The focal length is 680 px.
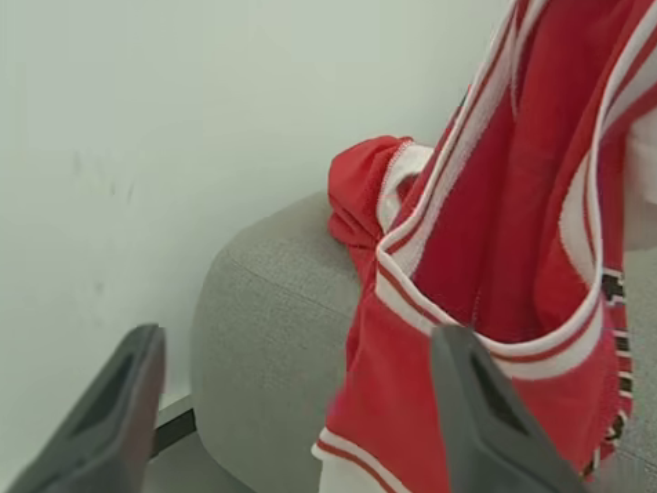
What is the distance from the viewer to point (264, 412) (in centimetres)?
57.1

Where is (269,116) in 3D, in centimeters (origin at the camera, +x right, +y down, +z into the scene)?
(-6.7, -15.0, 79.7)

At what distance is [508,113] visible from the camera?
241mm

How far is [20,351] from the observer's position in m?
0.625

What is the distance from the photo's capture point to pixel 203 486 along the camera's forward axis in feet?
2.469

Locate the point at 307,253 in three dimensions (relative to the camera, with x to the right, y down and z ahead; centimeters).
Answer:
(-1.7, 0.7, 58.1)

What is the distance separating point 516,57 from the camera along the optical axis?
0.234 m

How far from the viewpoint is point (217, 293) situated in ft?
1.973

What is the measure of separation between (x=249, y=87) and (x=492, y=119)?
55.6 centimetres

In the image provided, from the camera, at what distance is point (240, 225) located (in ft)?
2.655

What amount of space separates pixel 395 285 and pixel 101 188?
49.0 centimetres

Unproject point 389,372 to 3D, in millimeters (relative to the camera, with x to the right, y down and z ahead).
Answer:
(23, 46, 240)

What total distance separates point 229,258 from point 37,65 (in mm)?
232

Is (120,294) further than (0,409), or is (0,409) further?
(120,294)

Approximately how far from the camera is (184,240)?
0.750m

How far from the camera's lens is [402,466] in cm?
24.5

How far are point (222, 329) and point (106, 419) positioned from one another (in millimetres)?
511

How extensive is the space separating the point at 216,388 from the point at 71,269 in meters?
0.189

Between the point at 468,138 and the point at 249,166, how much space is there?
0.574m
